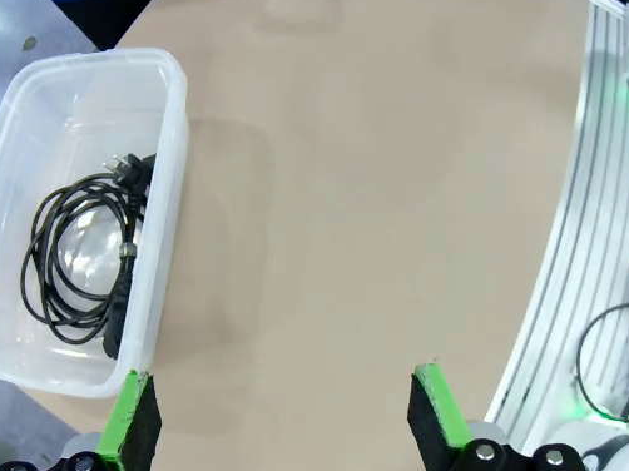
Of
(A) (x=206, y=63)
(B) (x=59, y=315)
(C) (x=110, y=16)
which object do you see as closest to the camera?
(B) (x=59, y=315)

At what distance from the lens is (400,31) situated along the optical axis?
0.547m

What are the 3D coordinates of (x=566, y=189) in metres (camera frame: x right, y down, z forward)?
(0.401, -0.077, 0.644)

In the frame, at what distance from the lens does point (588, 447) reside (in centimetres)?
45.3

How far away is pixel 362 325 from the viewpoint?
44.9cm

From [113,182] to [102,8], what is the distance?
51.2cm

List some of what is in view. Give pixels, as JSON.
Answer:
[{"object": "bin", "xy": [167, 203]}]

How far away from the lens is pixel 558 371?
576mm

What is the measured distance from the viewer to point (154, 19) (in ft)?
1.830

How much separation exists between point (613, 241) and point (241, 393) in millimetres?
609

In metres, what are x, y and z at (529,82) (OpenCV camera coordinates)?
(0.283, -0.203, 0.530)

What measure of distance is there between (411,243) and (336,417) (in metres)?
0.195

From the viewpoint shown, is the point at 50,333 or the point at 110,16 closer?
the point at 50,333

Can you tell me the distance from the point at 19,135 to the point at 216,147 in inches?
9.00

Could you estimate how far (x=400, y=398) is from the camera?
42.9cm

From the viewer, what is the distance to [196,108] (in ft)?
1.695

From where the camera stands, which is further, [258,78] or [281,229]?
[258,78]

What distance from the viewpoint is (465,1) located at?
0.566m
